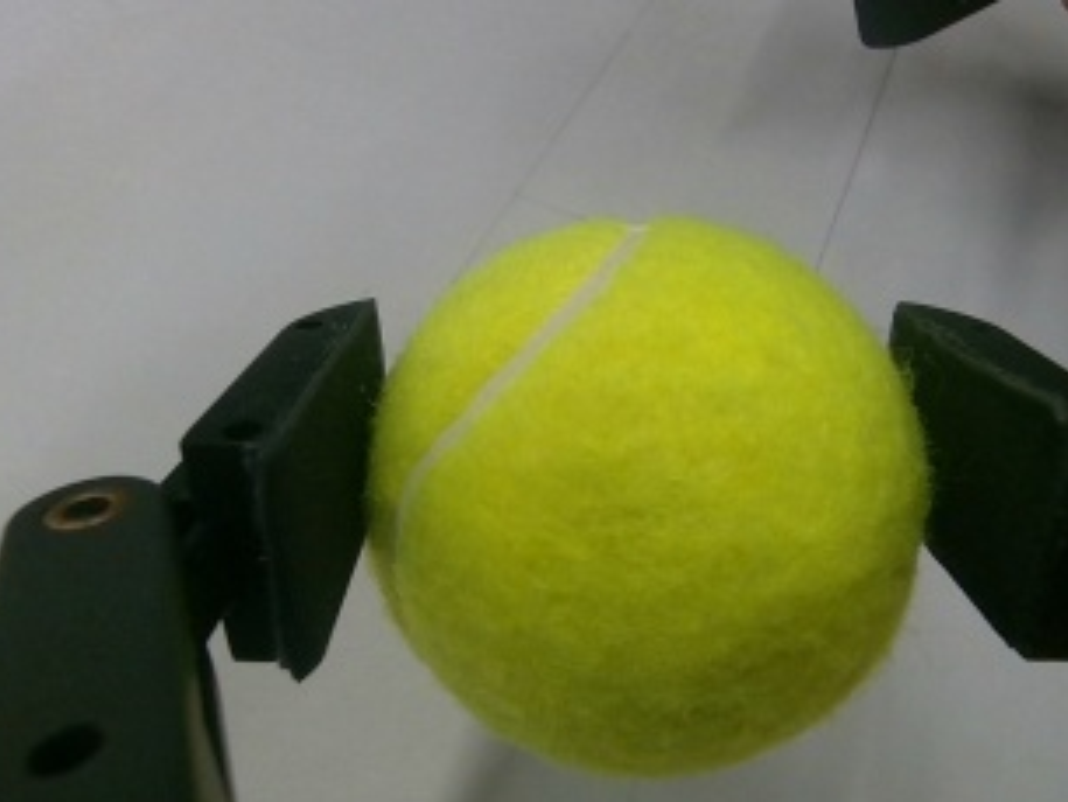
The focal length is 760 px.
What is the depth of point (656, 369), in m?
0.081
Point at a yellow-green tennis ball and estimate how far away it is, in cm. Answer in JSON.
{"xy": [649, 481], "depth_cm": 7.9}
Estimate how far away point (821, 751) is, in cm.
15.5
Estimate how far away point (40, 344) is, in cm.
18.9
